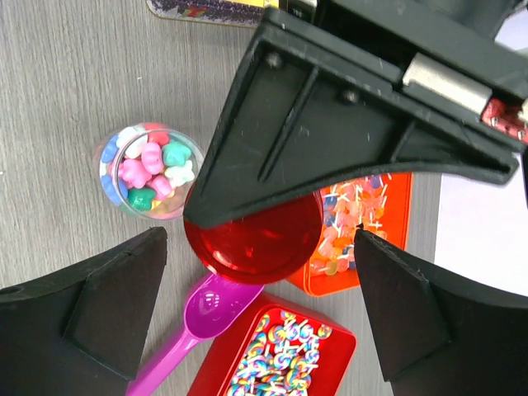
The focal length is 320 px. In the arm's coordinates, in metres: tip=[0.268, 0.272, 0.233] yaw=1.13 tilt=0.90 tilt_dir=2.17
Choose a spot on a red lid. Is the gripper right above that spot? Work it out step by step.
Red lid: pixel (256, 239)
Spot straight below the gripper: (259, 236)
Gap right in the image ≈ -0.004 m
Gap up in the image ≈ -0.001 m
Image right, in the arm's axes = (cos(yaw), sin(yaw)) = (cos(1.13), sin(1.13)) = (0.427, 0.904)
Image up, in the arm's axes = (-sin(yaw), cos(yaw)) = (-0.904, 0.427)
Move = gap right · image right + gap up · image up = -0.004 · (0.427, 0.904) + (-0.001) · (-0.904, 0.427) = (-0.001, -0.004) m
Target = tip + move = (0.268, 0.272) + (-0.001, -0.004) = (0.267, 0.268) m
Distance to move = √((-0.001)² + (-0.004)²) = 0.004 m
Lined up (within 0.02 m)? 0.004 < 0.02, so yes
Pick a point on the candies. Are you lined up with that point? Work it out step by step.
Candies: pixel (151, 169)
Spot straight below the gripper: (259, 236)
Gap right in the image ≈ -0.018 m
Gap up in the image ≈ 0.026 m
Image right, in the arm's axes = (cos(yaw), sin(yaw)) = (cos(1.13), sin(1.13)) = (0.427, 0.904)
Image up, in the arm's axes = (-sin(yaw), cos(yaw)) = (-0.904, 0.427)
Move = gap right · image right + gap up · image up = -0.018 · (0.427, 0.904) + 0.026 · (-0.904, 0.427) = (-0.031, -0.005) m
Target = tip + move = (0.268, 0.272) + (-0.031, -0.005) = (0.237, 0.267) m
Distance to move = √((-0.031)² + (-0.005)²) = 0.031 m
Lined up (within 0.02 m)? 0.031 ≥ 0.02, so no
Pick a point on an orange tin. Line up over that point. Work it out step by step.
Orange tin: pixel (396, 206)
Spot straight below the gripper: (259, 236)
Gap right in the image ≈ 0.347 m
Gap up in the image ≈ -0.039 m, after correcting for the viewing angle (in raw pixels, the point is above the landing spot)
Image right, in the arm's axes = (cos(yaw), sin(yaw)) = (cos(1.13), sin(1.13)) = (0.427, 0.904)
Image up, in the arm's axes = (-sin(yaw), cos(yaw)) = (-0.904, 0.427)
Move = gap right · image right + gap up · image up = 0.347 · (0.427, 0.904) + (-0.039) · (-0.904, 0.427) = (0.183, 0.297) m
Target = tip + move = (0.268, 0.272) + (0.183, 0.297) = (0.451, 0.569) m
Distance to move = √(0.183² + 0.297²) = 0.349 m
Lined up already (within 0.02 m)? 0.349 ≥ 0.02, so no
